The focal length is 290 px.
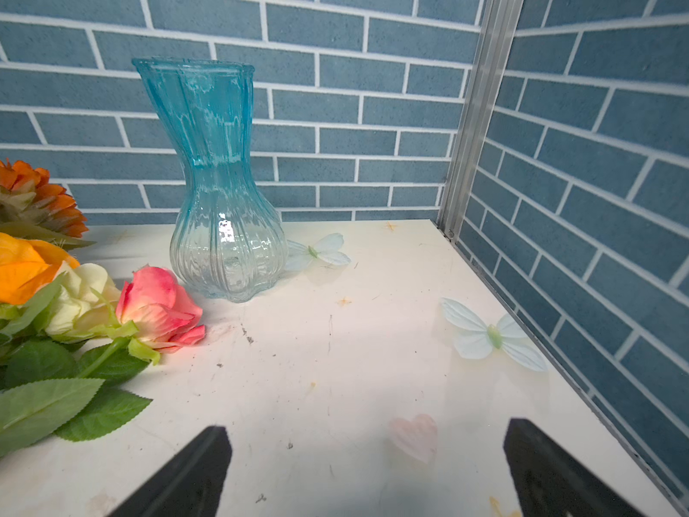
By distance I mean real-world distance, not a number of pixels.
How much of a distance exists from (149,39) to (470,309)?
48.0 centimetres

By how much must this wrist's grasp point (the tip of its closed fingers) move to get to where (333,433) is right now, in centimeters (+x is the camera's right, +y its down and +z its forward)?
(-1.3, 6.5, 11.5)

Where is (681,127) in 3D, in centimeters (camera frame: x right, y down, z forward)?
(25.7, -9.3, 21.0)

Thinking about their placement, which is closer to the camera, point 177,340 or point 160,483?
point 160,483

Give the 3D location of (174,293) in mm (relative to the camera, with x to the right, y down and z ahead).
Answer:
(-143, 28, 254)

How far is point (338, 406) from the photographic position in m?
0.225

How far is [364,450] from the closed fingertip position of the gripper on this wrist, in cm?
12.9

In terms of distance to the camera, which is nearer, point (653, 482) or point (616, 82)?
point (653, 482)

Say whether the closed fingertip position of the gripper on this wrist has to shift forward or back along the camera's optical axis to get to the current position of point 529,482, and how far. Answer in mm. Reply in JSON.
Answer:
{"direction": "back", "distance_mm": 17}

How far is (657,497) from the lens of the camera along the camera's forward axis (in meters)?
0.185

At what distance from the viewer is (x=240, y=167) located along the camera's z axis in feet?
0.869

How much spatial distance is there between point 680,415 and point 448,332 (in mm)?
183

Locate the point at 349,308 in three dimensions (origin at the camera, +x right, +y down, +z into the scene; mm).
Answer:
(7, 52, 318)

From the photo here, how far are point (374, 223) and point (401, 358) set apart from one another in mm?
259

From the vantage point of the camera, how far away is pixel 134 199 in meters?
0.449

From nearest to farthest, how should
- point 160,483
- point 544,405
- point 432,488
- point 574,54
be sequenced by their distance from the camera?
point 160,483
point 432,488
point 544,405
point 574,54

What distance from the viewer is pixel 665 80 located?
0.727 ft

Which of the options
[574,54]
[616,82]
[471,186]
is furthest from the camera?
[471,186]

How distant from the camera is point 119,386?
23.1 cm

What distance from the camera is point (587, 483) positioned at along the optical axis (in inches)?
2.45

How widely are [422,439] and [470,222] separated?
1.194 feet

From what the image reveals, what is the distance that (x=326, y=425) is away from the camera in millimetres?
214

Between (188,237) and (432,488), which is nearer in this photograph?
(432,488)

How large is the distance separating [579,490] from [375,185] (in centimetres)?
47.3

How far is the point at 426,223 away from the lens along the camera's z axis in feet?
1.624

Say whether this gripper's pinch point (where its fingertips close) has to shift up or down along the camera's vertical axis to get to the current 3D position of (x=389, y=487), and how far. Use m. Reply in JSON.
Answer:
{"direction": "down", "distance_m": 0.084}

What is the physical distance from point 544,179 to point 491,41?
0.692 feet
